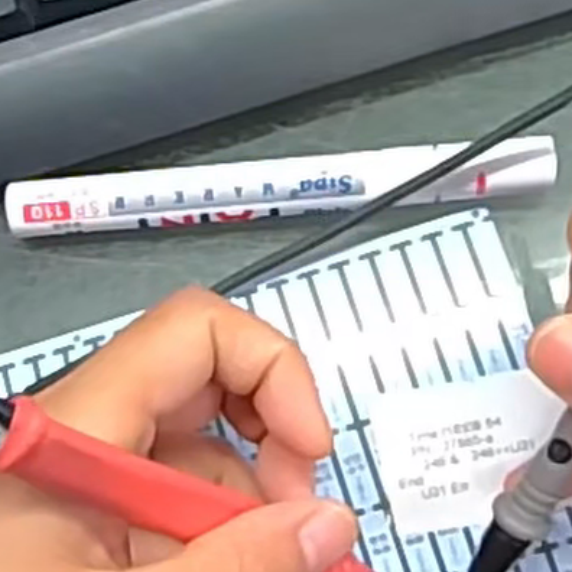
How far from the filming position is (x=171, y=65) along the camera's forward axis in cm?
29.3

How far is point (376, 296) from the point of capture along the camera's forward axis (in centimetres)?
29.0

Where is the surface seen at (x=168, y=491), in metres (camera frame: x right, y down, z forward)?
(-0.023, 0.040, 0.206)

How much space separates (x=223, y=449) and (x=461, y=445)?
62 millimetres

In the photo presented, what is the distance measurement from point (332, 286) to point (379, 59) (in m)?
0.07

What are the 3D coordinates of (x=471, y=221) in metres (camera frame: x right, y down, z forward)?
(0.049, -0.017, 0.294)

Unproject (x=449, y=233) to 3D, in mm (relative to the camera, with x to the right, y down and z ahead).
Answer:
(43, -13, 293)

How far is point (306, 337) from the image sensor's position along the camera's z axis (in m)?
0.29

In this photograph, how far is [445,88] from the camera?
12.19 inches

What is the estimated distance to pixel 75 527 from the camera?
0.673ft

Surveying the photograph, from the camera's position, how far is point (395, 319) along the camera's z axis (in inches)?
11.33

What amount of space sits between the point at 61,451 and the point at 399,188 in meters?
0.13

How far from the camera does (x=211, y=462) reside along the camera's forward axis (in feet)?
0.83

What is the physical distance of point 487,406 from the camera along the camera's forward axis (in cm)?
27.7

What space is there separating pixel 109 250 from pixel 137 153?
28mm

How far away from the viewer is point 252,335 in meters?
0.23
